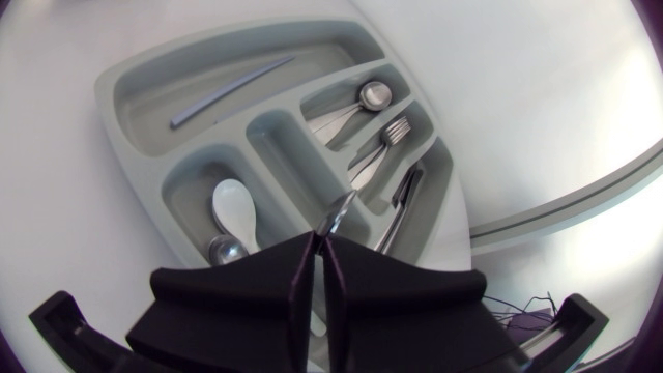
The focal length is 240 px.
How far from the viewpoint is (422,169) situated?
351mm

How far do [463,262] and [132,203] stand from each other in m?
0.51

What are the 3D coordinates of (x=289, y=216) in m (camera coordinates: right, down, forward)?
(-0.020, 0.026, 0.144)

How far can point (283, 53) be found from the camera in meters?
0.25

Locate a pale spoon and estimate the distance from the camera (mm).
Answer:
[236,212], 152 mm

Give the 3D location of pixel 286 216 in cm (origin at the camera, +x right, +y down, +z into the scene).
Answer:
(-2.2, 2.6, 14.4)

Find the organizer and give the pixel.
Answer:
(124, 78)

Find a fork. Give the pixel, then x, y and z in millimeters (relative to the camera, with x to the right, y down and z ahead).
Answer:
(388,135), at (88, -52, 301)

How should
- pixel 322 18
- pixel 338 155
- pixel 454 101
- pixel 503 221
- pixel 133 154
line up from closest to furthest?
pixel 133 154 → pixel 338 155 → pixel 322 18 → pixel 503 221 → pixel 454 101

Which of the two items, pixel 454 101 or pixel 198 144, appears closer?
pixel 198 144

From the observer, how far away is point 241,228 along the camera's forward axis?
153mm

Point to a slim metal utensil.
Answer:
[334, 217]

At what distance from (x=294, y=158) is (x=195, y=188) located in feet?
0.25

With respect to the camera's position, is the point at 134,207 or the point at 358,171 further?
the point at 358,171

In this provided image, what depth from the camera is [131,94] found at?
0.12 m

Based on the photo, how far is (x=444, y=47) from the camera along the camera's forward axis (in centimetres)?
47.0

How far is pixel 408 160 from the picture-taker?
290 millimetres

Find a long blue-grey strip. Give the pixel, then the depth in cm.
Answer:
[227, 91], 18.9 cm

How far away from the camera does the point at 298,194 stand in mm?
182

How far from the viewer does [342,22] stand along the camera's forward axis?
27.6 centimetres

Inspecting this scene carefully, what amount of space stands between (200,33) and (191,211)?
0.14 meters

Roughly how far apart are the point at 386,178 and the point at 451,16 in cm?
48.1
